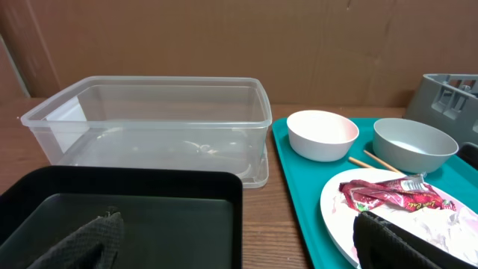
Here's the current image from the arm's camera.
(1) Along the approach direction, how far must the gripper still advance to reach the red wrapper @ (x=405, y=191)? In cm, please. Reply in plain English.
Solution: In the gripper's forward direction, the gap from the tips to the red wrapper @ (x=405, y=191) measures 16.6 centimeters.
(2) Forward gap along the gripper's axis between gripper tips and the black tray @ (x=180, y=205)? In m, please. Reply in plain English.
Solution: Counting only the direction the gripper points, the black tray @ (x=180, y=205) is ahead of the jaw tips by 0.171 meters.
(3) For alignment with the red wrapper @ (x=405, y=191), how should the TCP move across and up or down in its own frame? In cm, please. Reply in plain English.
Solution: The in-plane displacement from the gripper axis to the red wrapper @ (x=405, y=191) amounts to 20.6 centimeters to the right and 12.1 centimeters down.
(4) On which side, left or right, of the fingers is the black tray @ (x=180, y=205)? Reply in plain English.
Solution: To line up with the black tray @ (x=180, y=205), the gripper must shift left.
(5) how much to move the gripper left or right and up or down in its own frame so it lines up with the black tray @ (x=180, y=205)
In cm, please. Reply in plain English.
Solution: In the gripper's frame, pointing the fingers straight at the black tray @ (x=180, y=205) calls for a shift of 7.7 centimeters to the left and 14.9 centimeters down.
